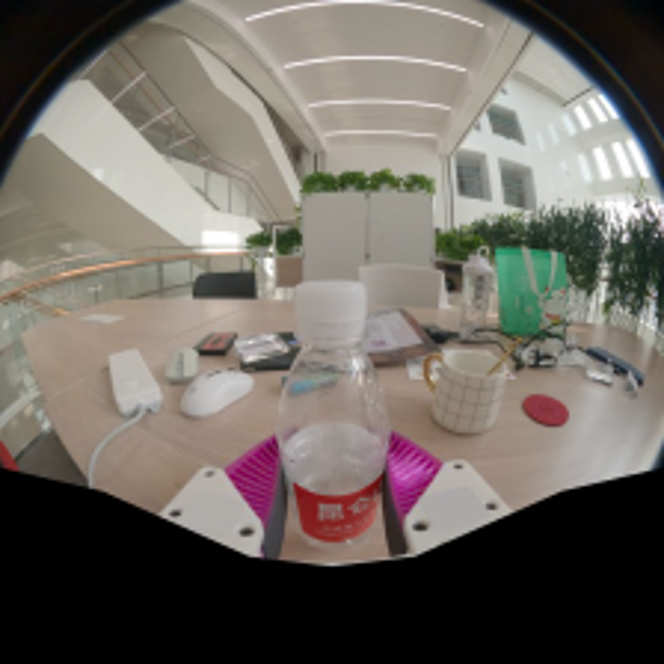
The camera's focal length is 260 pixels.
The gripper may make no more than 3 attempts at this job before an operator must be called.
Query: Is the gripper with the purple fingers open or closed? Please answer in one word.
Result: Closed
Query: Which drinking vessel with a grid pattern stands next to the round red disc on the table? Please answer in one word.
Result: Mug
Query: camera to the white adapter @ (134,380) distance pls
Measure in m. Return JSON.
Result: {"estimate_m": 0.29}
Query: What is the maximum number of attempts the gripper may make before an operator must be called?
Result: The gripper may make no more than 3 attempts.
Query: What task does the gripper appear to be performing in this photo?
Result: Grasping a plastic bottle
Query: Where along the depth axis is the spot at pixel (457,280), counting from the camera (m)? Return JSON.
Result: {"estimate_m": 2.96}
Query: Give me the depth of the spot at pixel (374,238). Measure in m. Return JSON.
Result: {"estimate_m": 2.81}
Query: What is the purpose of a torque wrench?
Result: Tightening fasteners to a set torque
